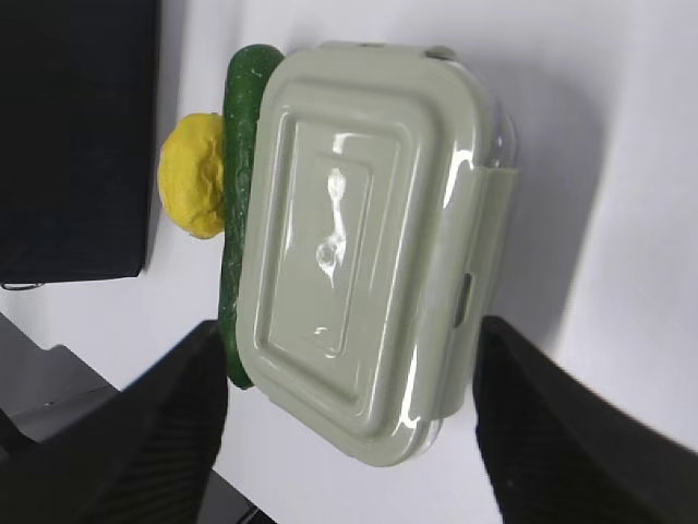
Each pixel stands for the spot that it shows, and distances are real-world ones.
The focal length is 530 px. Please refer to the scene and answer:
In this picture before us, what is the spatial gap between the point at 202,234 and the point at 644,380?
0.709 ft

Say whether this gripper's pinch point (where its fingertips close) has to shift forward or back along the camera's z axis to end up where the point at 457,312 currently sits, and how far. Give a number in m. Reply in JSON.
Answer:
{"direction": "forward", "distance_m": 0.044}

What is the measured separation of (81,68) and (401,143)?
244 mm

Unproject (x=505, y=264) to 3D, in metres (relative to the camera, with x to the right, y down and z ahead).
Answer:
(0.060, 0.009, 0.210)

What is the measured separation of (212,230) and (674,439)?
225mm

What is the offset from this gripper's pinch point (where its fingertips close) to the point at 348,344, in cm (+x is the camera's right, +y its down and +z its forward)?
(0.0, 1.0, 6.5)

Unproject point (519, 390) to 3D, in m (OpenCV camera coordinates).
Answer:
(0.029, 0.026, 0.093)

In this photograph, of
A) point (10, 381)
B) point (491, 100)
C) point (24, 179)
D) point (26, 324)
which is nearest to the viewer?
point (491, 100)

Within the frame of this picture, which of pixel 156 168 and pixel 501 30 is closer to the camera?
pixel 501 30

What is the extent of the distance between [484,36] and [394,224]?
9.2 centimetres

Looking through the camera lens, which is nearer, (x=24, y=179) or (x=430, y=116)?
(x=430, y=116)

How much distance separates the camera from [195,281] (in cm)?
35.4

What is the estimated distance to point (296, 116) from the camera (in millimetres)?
194

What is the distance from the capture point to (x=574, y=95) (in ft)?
0.614

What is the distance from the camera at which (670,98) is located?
0.168 metres

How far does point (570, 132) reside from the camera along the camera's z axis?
0.620 ft

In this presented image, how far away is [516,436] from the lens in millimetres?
96

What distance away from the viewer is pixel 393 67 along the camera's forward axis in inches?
6.60

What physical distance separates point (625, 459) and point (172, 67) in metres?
0.352

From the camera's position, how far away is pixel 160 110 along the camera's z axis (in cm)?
36.5

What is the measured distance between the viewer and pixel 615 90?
0.178 meters

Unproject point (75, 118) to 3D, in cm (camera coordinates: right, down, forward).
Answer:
(-16.5, -7.4, 32.3)

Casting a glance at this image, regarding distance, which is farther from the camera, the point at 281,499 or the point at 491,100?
the point at 281,499

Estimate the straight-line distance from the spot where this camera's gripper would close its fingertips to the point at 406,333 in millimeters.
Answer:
53

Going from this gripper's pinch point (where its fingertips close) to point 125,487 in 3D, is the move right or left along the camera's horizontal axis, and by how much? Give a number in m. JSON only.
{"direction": "left", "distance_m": 0.028}

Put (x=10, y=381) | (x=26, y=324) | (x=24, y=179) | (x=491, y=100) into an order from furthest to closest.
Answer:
(x=10, y=381) > (x=26, y=324) > (x=24, y=179) > (x=491, y=100)

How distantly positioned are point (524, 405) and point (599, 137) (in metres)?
0.124
